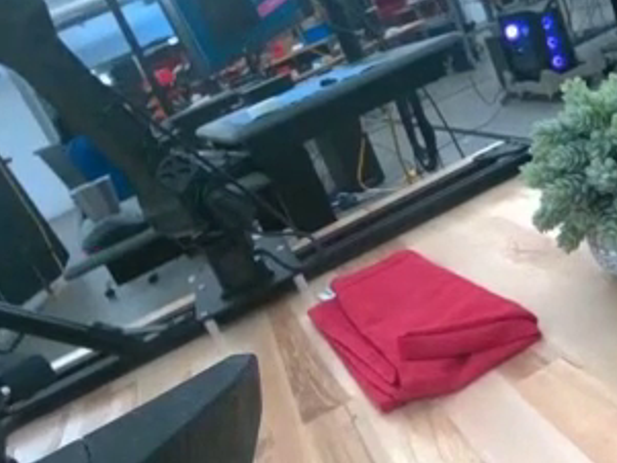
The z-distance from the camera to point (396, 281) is 62cm.
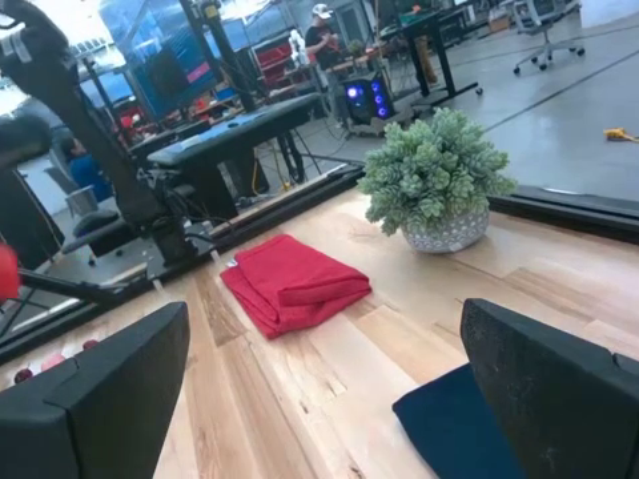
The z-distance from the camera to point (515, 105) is 381cm.
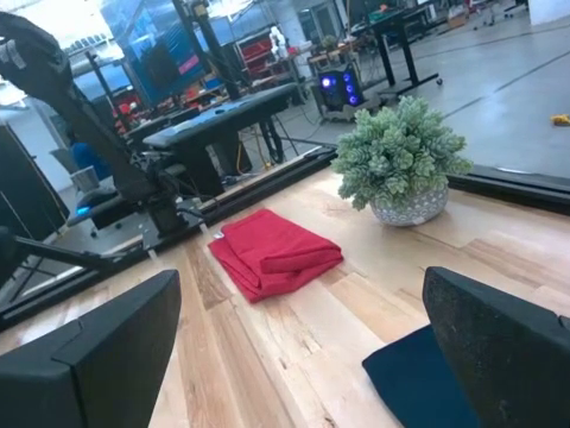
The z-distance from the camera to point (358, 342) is 34cm.
